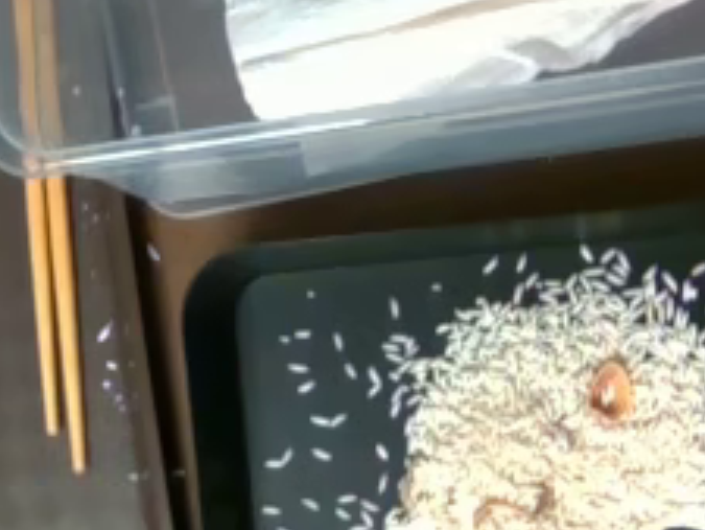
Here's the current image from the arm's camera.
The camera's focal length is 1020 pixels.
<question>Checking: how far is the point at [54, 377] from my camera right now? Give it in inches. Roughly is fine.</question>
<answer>Approximately 15 inches.</answer>
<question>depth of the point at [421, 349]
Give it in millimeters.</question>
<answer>It's 365 millimeters away.</answer>
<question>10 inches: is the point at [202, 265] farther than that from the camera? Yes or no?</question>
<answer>yes</answer>
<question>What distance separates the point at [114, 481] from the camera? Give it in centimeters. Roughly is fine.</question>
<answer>The depth is 37 centimeters.</answer>
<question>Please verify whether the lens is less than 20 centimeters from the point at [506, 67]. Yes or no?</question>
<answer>no</answer>
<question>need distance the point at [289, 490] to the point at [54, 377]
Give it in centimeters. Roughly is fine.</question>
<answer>About 10 centimeters, straight-line.</answer>
